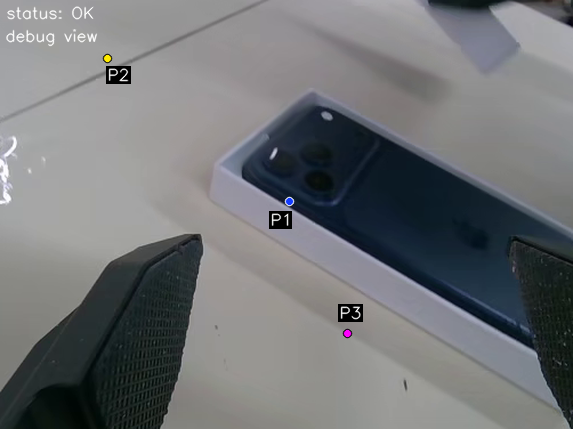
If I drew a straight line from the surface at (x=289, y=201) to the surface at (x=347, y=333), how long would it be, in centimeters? 5.6 cm.
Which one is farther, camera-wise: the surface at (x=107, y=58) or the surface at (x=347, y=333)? The surface at (x=107, y=58).
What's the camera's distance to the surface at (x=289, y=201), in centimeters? 18.0 cm.
